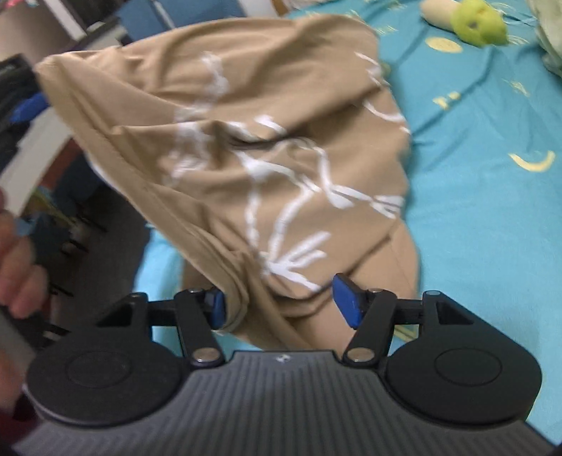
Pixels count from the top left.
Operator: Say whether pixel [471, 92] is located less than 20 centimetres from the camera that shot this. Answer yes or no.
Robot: No.
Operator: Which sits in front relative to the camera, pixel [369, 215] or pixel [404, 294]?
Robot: Pixel [404, 294].
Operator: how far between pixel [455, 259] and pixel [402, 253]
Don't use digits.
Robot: Five centimetres.
